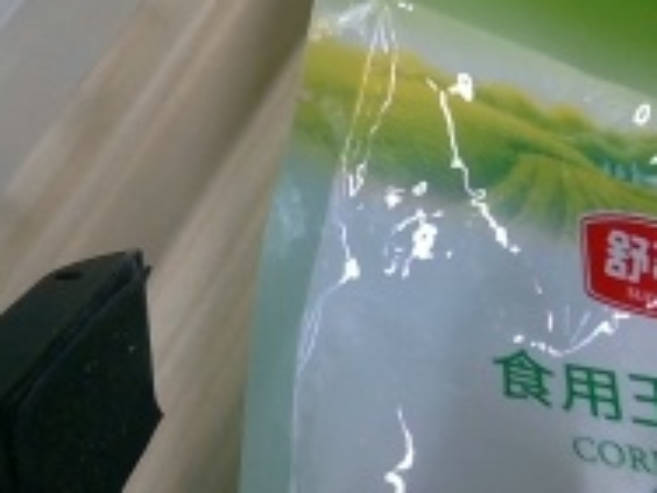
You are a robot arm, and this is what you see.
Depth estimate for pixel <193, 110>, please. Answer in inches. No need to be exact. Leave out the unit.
6
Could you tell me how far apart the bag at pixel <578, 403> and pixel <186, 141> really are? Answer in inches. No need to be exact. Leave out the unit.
3
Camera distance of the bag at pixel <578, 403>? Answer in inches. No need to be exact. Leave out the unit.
4
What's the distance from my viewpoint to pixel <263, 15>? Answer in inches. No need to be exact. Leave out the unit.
6
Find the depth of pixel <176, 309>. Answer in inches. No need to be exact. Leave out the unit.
6
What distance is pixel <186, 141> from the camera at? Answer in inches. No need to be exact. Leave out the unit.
6
